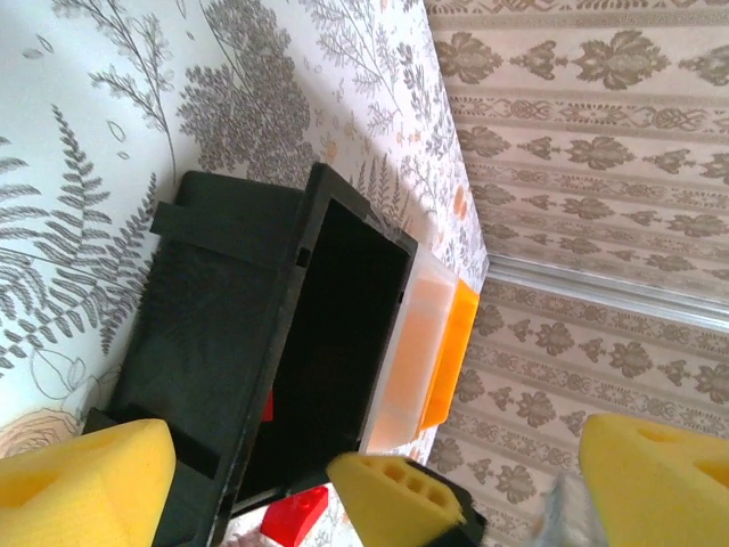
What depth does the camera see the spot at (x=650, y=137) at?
The depth is 447 mm.
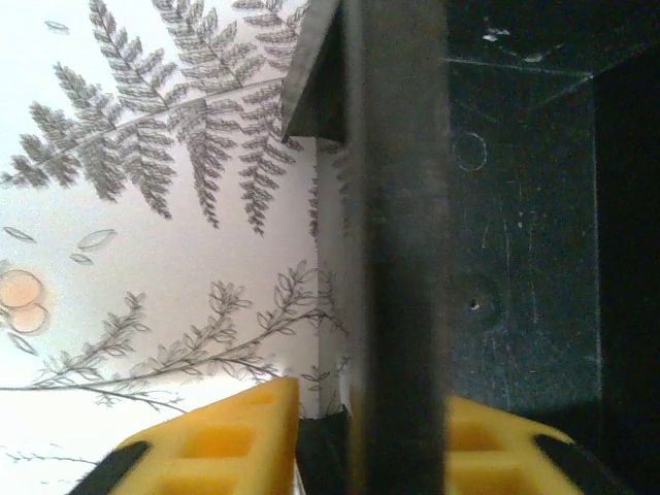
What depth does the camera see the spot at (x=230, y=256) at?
The depth is 112 mm.
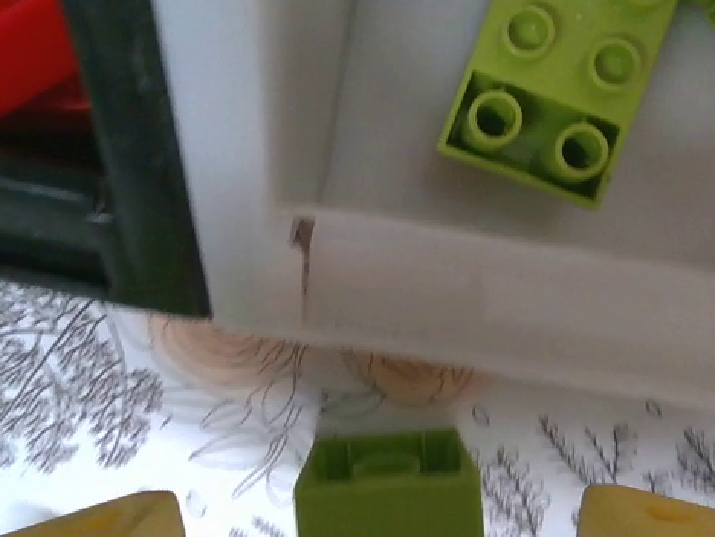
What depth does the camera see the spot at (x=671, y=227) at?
The depth is 126 mm.
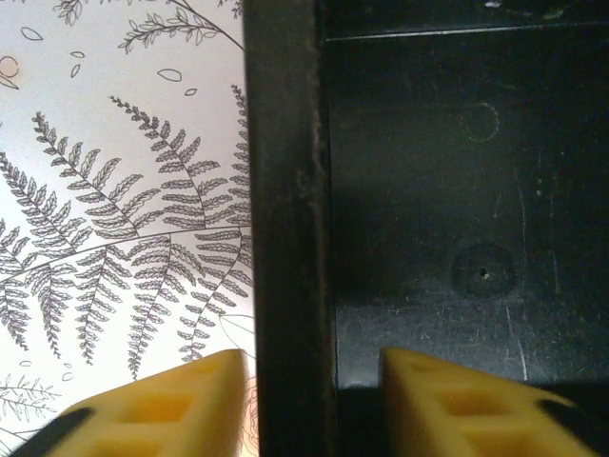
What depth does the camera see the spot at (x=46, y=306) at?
The depth is 136 mm.
